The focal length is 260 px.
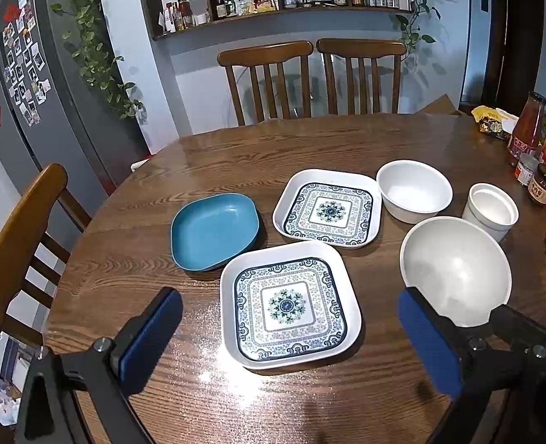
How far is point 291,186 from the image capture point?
40.6cm

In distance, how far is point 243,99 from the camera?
1.284 metres

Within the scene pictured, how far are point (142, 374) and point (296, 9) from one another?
1.282 metres

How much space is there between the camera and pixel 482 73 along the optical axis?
2.059 metres

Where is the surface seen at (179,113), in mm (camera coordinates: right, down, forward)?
(-551, -623, 1325)

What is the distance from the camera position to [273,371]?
234mm

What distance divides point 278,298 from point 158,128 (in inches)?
53.44

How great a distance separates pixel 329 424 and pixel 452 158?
0.515 m

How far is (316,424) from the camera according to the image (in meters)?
0.187

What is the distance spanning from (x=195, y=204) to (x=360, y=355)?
31.5 cm

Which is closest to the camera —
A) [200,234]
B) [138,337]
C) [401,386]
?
[138,337]

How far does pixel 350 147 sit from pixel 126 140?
1.262 metres

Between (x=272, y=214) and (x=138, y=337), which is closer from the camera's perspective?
(x=138, y=337)

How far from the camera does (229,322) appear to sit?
0.272m

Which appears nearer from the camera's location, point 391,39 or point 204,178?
point 204,178

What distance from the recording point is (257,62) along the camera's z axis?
1.013 meters

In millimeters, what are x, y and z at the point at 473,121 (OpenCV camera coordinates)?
(579, -294, 533)

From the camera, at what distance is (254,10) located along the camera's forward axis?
874mm

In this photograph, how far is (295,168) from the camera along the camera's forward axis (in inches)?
18.40

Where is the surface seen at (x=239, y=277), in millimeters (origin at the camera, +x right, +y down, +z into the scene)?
(-44, 70, 320)

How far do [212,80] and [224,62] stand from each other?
0.284 m

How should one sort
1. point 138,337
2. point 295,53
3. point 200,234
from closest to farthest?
point 138,337 → point 200,234 → point 295,53

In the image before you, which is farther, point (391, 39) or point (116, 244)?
point (391, 39)
